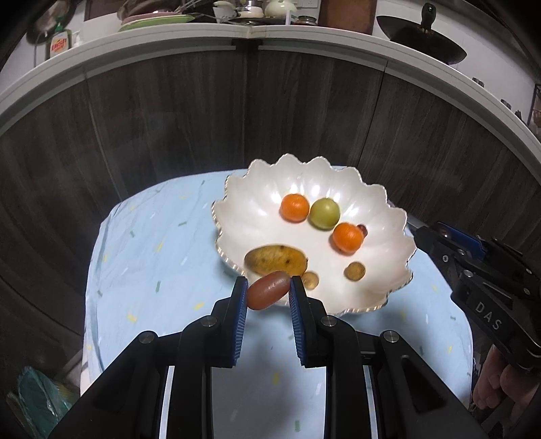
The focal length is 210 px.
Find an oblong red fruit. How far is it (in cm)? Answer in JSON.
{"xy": [268, 293], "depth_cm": 11.3}
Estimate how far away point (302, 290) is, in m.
0.10
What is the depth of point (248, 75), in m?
0.49
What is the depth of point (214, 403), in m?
0.16
